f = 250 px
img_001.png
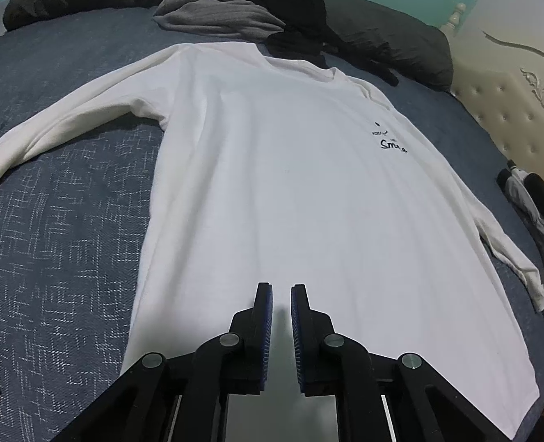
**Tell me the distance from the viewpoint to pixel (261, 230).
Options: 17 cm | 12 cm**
17 cm

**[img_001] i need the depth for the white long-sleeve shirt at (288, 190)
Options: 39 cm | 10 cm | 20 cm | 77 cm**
20 cm

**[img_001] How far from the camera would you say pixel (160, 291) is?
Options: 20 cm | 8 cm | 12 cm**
12 cm

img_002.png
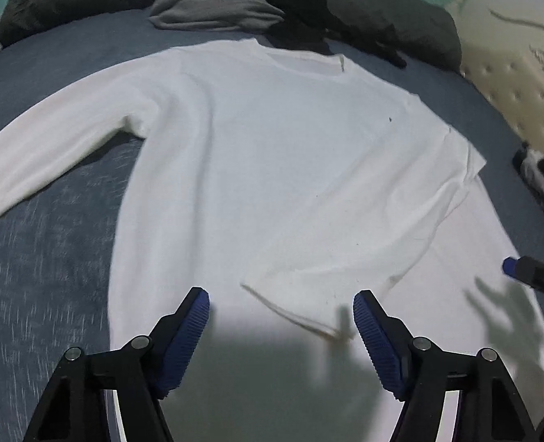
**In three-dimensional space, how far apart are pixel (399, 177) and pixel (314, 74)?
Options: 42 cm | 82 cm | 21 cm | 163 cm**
21 cm

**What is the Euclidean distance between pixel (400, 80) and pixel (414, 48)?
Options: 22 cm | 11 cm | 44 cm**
44 cm

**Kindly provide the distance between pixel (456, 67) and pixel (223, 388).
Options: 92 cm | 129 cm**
129 cm

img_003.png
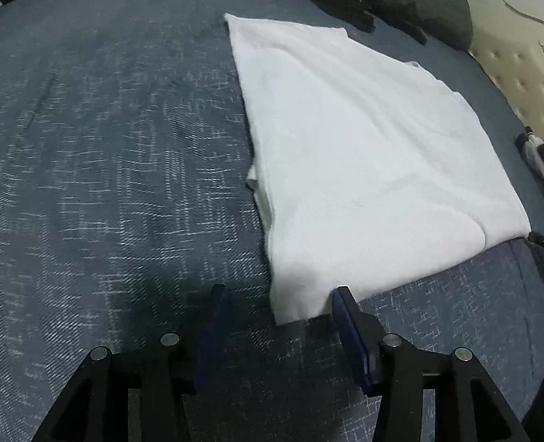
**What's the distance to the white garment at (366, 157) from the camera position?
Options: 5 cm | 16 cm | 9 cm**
16 cm

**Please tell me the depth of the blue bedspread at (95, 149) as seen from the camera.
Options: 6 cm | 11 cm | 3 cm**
11 cm

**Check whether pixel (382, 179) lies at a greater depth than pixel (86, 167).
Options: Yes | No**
Yes

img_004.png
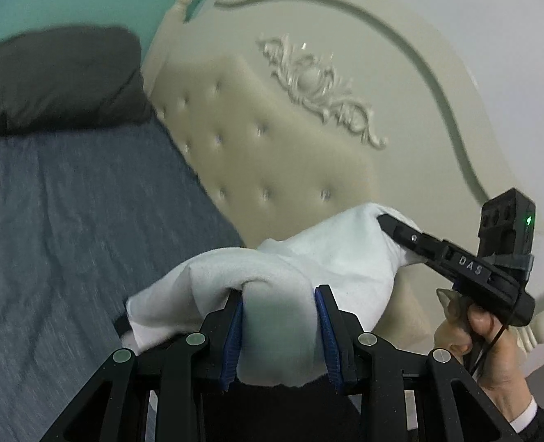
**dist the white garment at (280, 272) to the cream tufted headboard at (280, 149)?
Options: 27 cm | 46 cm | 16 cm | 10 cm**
46 cm

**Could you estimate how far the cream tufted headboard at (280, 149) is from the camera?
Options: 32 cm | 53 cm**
53 cm

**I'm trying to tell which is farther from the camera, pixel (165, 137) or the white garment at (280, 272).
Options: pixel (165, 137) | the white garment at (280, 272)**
pixel (165, 137)

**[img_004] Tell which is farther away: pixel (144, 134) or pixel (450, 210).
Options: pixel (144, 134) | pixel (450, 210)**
pixel (144, 134)

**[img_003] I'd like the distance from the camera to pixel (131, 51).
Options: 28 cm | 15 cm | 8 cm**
15 cm

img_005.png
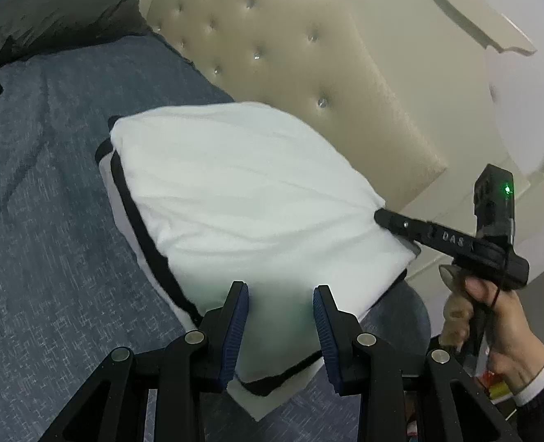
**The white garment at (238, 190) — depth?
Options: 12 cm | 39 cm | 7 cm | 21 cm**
21 cm

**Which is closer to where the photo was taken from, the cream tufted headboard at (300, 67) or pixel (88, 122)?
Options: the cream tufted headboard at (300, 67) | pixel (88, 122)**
pixel (88, 122)

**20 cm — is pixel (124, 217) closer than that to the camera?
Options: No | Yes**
No

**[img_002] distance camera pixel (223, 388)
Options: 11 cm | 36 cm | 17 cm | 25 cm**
11 cm

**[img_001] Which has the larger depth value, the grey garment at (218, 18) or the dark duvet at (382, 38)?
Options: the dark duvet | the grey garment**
the dark duvet

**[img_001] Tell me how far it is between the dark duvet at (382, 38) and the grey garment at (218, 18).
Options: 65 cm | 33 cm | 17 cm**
65 cm

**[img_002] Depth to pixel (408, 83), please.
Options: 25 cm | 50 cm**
50 cm

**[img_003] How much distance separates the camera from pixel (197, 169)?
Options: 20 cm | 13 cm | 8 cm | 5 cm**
13 cm

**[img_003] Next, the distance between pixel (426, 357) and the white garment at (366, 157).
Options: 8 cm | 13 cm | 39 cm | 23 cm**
13 cm

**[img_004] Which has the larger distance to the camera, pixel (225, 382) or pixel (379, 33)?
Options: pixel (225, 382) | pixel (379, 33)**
pixel (379, 33)

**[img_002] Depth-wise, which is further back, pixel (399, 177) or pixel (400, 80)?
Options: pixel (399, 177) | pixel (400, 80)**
pixel (400, 80)

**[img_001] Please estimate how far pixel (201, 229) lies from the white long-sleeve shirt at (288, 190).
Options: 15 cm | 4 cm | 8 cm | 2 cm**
8 cm

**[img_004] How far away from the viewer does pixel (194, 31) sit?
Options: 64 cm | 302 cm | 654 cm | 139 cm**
64 cm

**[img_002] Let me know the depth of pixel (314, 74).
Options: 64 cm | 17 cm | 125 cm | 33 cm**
33 cm

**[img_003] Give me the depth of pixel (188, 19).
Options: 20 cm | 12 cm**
20 cm

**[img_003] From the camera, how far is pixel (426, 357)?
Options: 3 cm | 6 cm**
6 cm

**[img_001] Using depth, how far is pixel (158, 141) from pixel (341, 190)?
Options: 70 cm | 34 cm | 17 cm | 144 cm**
17 cm

